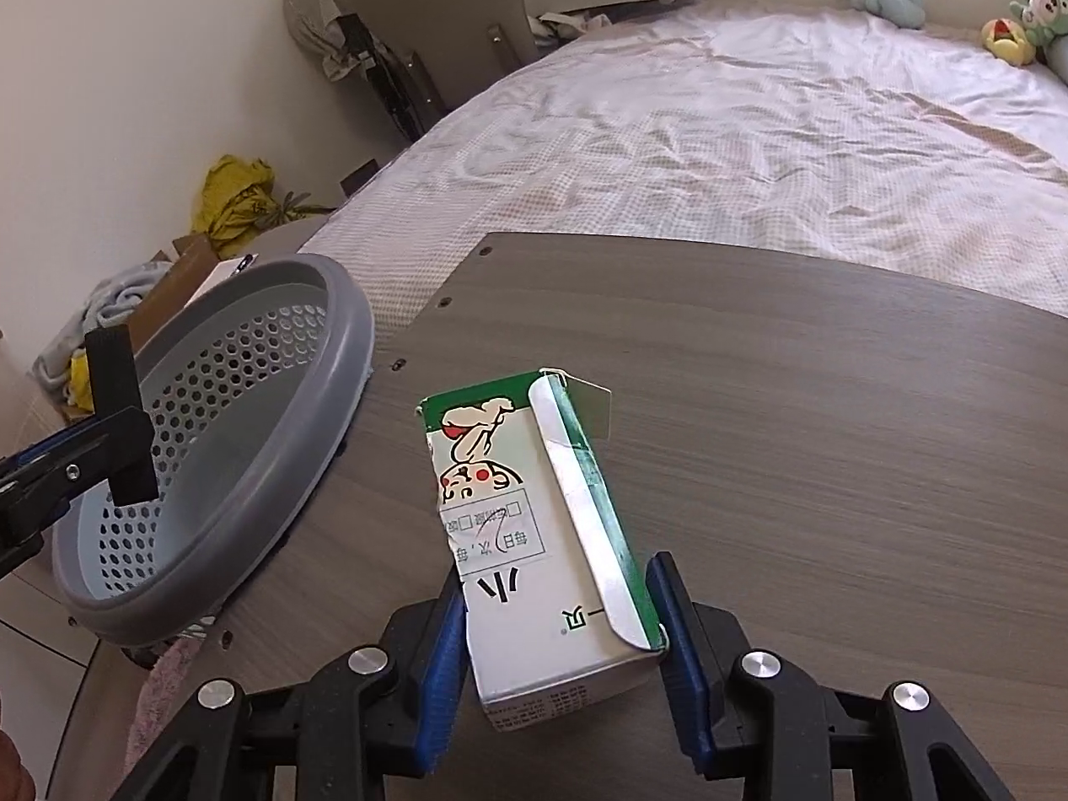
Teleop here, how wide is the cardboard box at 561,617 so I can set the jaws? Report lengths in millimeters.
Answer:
35 millimeters
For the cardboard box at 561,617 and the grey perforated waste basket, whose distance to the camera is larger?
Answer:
The grey perforated waste basket
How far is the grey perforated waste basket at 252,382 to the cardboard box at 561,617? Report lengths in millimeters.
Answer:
382 millimeters
